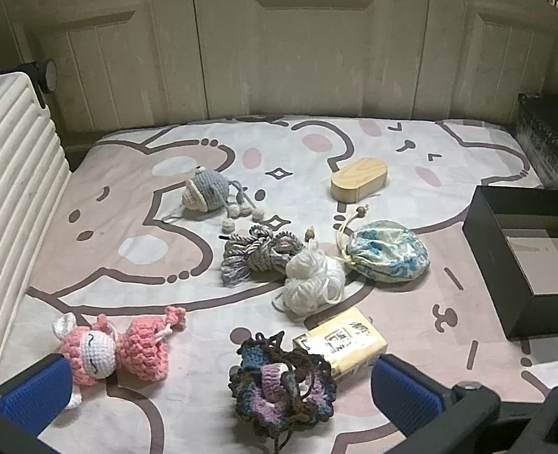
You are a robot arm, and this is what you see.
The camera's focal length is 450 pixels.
Please identify which of pixel x=233, y=126 and the cartoon-print mat at x=113, y=271 is nearest the camera. the cartoon-print mat at x=113, y=271
I want to know how far pixel x=90, y=184 is from the camera. approximately 621 millimetres
Distance of pixel x=216, y=114 from the lens? approximately 722 millimetres
Camera distance of pixel x=64, y=0? approximately 550 millimetres
